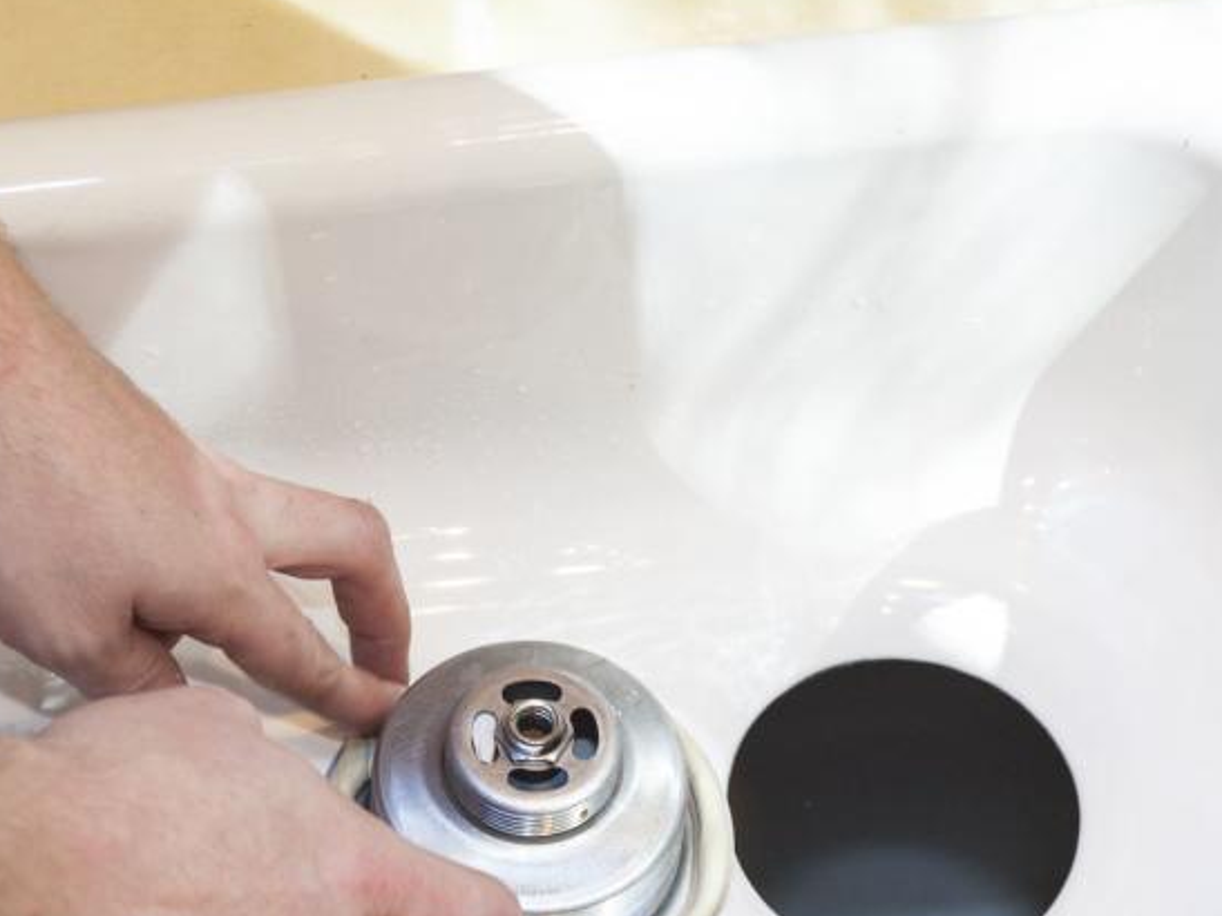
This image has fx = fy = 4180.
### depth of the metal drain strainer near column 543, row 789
120.1 cm

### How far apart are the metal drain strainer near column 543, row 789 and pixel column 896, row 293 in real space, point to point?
19.4 cm

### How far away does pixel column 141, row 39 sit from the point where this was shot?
129.2 cm

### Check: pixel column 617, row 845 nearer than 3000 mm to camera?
yes

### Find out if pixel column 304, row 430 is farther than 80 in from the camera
no

